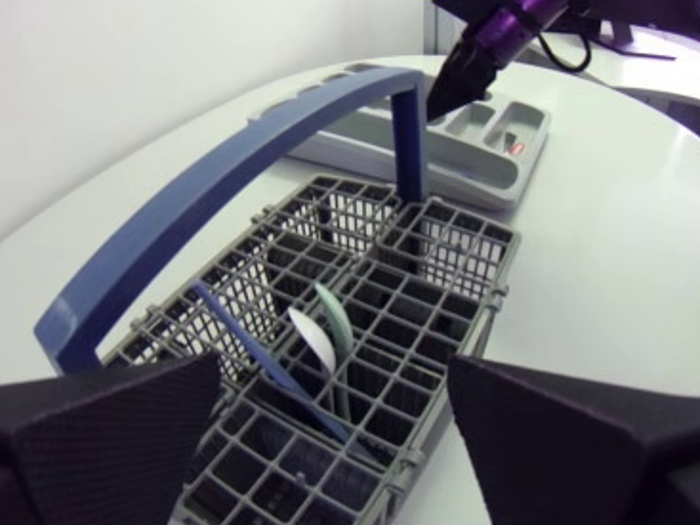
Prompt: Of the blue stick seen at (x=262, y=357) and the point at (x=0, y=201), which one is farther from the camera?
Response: The point at (x=0, y=201) is more distant.

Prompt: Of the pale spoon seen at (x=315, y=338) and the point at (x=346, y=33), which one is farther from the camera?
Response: The point at (x=346, y=33) is more distant.

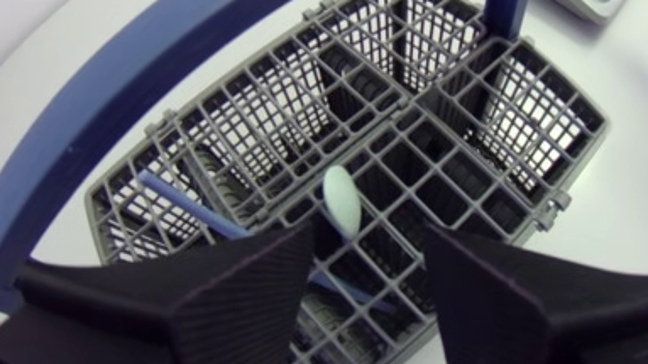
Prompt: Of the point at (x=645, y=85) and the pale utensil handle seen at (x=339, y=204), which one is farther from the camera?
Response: The point at (x=645, y=85) is more distant.

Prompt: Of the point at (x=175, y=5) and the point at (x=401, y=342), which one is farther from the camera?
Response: The point at (x=401, y=342) is more distant.

